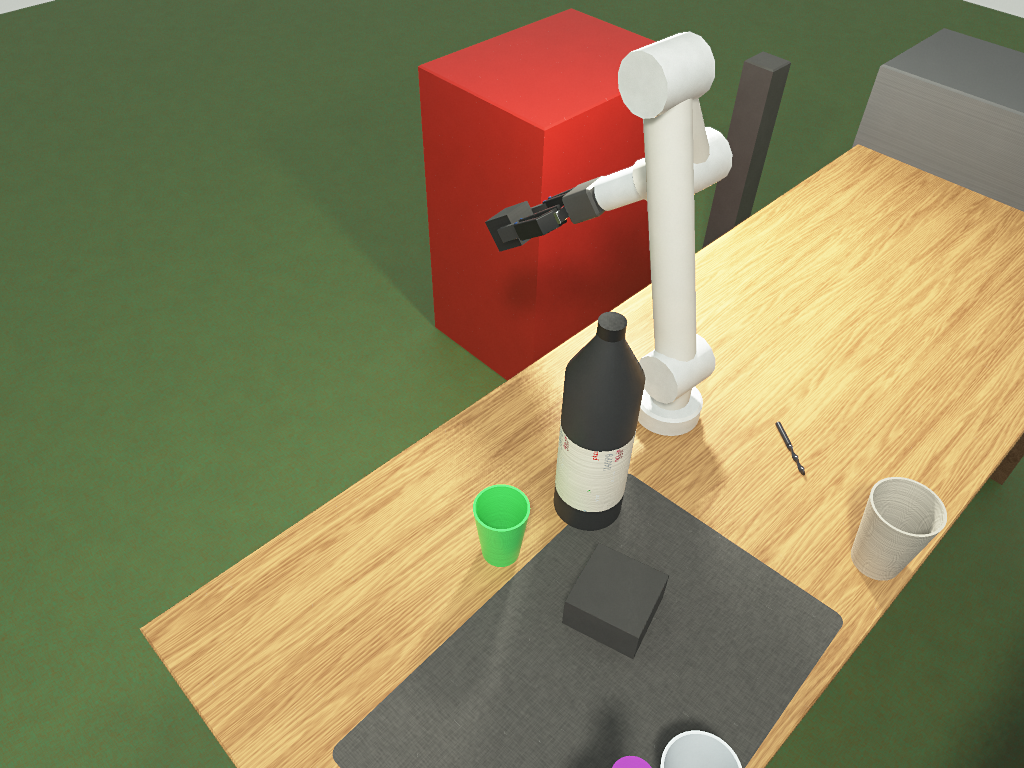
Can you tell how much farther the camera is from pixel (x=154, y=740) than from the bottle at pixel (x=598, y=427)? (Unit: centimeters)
The difference in camera distance, pixel (x=154, y=740) minus the bottle at pixel (x=598, y=427), is 68.3 cm.
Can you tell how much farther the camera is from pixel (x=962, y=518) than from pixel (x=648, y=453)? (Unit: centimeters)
The difference in camera distance, pixel (x=962, y=518) minus pixel (x=648, y=453), is 85.5 cm.
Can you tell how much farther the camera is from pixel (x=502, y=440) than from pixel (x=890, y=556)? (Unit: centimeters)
The difference in camera distance, pixel (x=502, y=440) minus pixel (x=890, y=556), is 19.1 cm.
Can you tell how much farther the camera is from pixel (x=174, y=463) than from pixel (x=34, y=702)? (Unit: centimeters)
The difference in camera distance, pixel (x=174, y=463) minus pixel (x=34, y=702), is 43.2 cm.
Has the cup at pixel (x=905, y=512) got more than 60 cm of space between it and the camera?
Yep
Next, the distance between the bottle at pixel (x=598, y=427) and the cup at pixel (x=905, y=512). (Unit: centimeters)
The distance of the bottle at pixel (x=598, y=427) from the cup at pixel (x=905, y=512) is about 40.2 cm.
